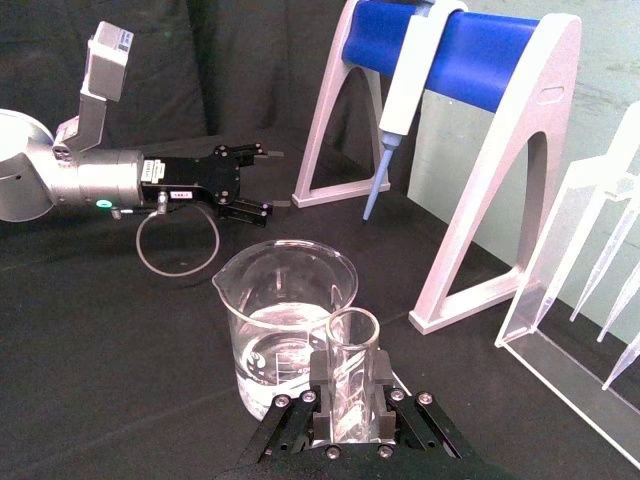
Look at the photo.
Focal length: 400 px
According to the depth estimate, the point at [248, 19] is 29.0 inches from the camera.
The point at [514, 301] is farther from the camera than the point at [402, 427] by 8.2 inches.
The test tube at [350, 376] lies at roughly 5.5 inches from the camera.
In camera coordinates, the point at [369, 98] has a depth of 21.8 inches.
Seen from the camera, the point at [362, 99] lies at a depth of 34.7 inches.
